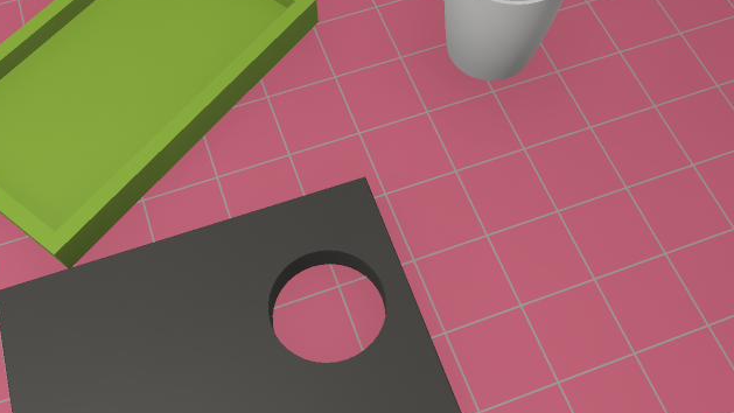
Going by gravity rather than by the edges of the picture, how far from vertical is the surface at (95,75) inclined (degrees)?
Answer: 90 degrees
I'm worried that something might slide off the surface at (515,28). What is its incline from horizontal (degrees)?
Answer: 87 degrees
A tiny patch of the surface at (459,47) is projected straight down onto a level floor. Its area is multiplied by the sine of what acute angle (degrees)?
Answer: 8 degrees
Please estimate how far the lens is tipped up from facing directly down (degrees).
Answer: 27 degrees
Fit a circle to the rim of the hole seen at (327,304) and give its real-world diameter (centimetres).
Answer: 4 cm
